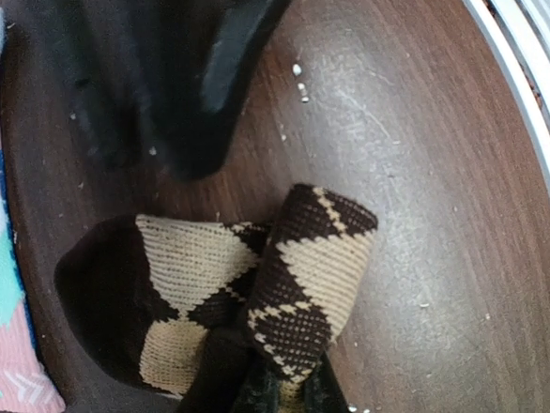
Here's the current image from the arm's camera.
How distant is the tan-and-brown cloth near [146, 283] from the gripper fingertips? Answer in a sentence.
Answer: It's 57 millimeters.
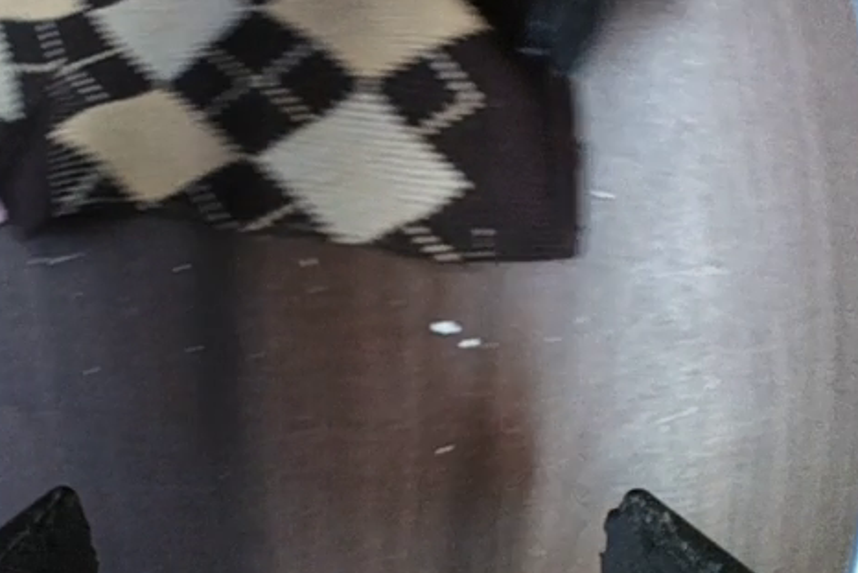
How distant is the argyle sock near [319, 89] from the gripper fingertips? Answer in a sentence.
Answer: It's 105 millimeters.
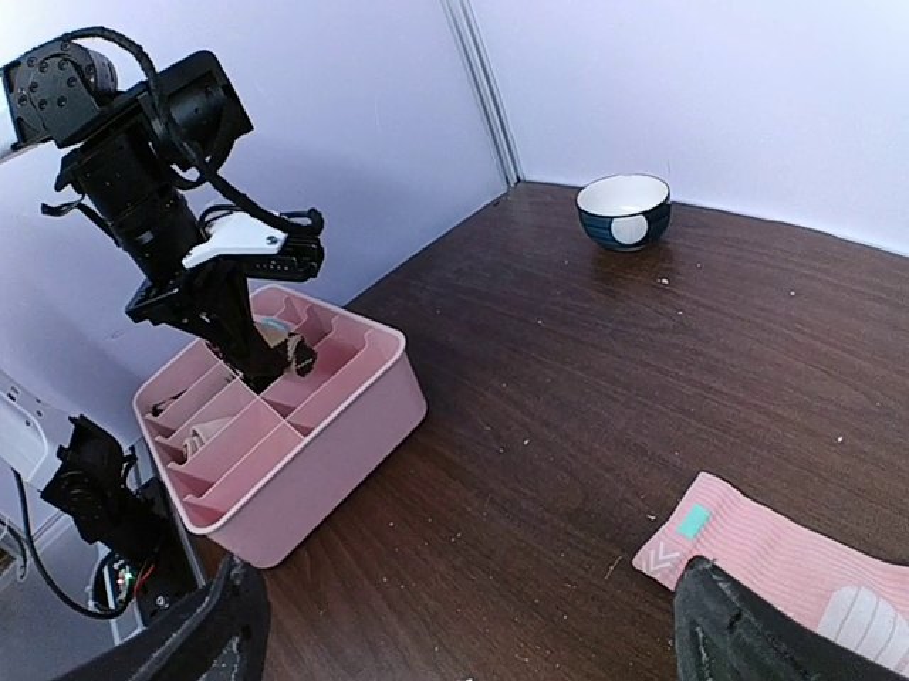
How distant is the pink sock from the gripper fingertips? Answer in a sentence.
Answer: It's 254 millimeters.
